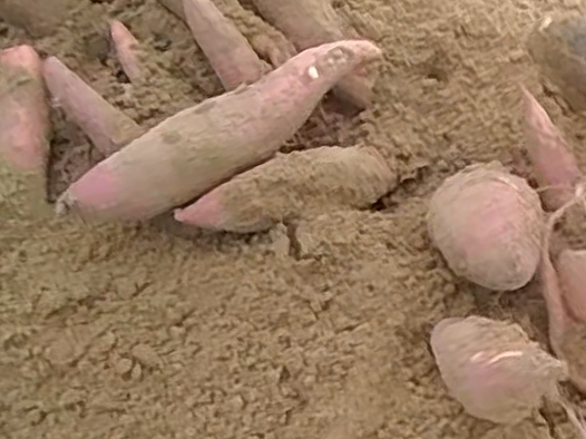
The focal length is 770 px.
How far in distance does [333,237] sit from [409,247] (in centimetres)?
7.4

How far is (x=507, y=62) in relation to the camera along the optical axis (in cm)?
73.4

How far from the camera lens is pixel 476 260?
49.1 cm

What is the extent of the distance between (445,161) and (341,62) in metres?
0.134

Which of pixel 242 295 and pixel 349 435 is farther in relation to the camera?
pixel 242 295

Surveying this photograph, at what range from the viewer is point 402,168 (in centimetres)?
70.1

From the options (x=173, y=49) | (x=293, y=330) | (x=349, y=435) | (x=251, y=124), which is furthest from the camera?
(x=173, y=49)

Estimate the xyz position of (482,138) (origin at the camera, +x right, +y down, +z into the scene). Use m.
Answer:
(0.176, -0.075, 0.716)

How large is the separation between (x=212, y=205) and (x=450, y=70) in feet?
0.918

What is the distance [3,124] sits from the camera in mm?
682

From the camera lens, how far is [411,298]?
57.4cm

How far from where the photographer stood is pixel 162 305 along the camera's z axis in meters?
0.628

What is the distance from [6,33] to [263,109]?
313 millimetres

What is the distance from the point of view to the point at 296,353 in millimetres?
561

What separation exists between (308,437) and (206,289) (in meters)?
0.154

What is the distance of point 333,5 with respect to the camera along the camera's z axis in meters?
0.766

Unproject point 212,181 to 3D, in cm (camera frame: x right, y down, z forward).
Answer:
(-6.6, -3.2, 63.4)

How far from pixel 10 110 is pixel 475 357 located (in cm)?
47.8

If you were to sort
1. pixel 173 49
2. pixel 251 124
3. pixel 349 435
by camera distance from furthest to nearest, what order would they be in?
pixel 173 49
pixel 251 124
pixel 349 435

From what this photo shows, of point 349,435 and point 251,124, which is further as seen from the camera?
point 251,124

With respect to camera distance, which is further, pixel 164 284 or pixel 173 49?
pixel 173 49

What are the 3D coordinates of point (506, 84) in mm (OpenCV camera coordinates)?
(201, -128, 727)

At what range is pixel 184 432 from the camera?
22.47 inches
